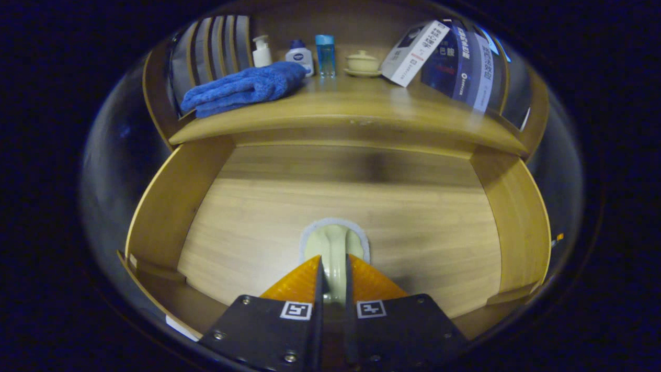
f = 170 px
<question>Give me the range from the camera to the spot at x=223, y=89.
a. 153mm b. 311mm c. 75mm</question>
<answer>a</answer>
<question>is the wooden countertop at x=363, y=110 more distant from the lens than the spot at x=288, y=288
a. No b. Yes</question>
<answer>b</answer>
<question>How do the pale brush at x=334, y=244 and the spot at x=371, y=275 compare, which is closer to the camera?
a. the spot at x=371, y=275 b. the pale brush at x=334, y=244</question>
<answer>a</answer>
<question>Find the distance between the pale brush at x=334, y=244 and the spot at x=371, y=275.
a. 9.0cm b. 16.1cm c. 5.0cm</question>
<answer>c</answer>
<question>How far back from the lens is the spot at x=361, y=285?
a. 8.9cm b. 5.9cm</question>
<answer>a</answer>
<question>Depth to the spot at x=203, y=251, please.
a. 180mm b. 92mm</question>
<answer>a</answer>
